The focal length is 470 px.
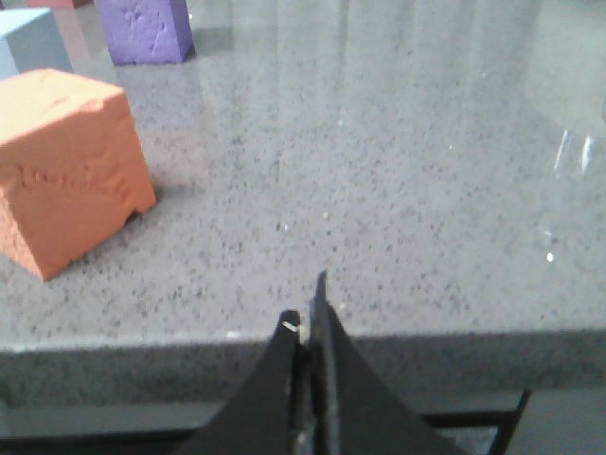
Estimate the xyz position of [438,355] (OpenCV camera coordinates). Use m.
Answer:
(0.051, 0.051, 0.171)

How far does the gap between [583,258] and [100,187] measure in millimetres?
205

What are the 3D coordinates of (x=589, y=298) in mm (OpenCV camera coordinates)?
(109, 31, 176)

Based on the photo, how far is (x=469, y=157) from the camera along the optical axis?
259 mm

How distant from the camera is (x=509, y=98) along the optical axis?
318 millimetres

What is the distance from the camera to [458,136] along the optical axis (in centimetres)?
27.9

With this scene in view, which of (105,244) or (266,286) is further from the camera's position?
(105,244)

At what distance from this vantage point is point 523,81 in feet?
1.11

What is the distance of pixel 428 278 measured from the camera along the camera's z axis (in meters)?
0.19

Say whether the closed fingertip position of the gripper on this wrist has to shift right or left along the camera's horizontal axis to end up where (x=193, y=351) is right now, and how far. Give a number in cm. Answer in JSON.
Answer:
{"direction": "left", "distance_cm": 4.1}

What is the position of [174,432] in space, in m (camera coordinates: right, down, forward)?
(-0.052, 0.089, 0.193)

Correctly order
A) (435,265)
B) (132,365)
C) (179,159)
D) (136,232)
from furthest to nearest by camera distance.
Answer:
(179,159)
(136,232)
(435,265)
(132,365)

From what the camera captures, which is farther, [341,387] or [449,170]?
[449,170]

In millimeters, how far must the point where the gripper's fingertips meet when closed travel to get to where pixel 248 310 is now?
66

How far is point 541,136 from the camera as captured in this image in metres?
0.28

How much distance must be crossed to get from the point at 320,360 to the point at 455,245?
0.13m

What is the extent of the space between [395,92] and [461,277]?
0.608 ft

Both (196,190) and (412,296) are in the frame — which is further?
(196,190)

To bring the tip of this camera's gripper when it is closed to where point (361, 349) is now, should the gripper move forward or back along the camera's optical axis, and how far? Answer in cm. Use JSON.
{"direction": "forward", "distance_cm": 5.4}

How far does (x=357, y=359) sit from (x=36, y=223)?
0.15m

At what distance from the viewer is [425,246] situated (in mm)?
202

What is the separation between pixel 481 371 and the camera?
17.5cm

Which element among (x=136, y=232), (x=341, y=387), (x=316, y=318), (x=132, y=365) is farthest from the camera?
(x=136, y=232)

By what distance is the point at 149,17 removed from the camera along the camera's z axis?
0.37m

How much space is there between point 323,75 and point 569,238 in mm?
224

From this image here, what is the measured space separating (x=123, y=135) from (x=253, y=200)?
0.07 m

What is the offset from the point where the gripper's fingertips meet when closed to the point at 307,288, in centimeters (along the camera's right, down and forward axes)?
(0.0, -0.3, 6.9)
